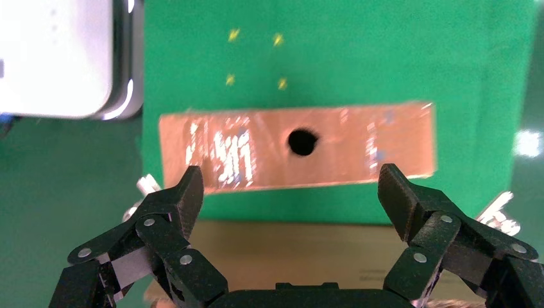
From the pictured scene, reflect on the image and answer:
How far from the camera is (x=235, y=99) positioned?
0.419 metres

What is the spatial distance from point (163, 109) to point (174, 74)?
5.4cm

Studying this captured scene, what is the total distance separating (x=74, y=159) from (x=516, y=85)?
68.7 centimetres

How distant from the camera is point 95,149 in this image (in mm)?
433

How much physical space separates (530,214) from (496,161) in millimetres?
106

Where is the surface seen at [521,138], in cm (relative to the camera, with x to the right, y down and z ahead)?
(38.1, -2.8, 42.6)

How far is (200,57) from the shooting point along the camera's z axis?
413 millimetres

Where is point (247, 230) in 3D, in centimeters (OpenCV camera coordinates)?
(-3.9, 10.7, 40.9)

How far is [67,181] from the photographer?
17.29 inches

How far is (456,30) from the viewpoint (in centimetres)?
40.7

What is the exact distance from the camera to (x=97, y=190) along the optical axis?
44.1 centimetres

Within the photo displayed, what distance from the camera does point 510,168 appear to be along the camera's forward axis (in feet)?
1.412

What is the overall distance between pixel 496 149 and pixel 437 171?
96 mm

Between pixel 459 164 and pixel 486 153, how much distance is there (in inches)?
1.79

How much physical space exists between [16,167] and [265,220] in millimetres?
400

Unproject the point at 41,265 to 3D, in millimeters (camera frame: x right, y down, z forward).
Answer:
(-383, 180, 457)

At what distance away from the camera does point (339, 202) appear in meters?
0.437

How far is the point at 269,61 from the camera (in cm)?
41.3
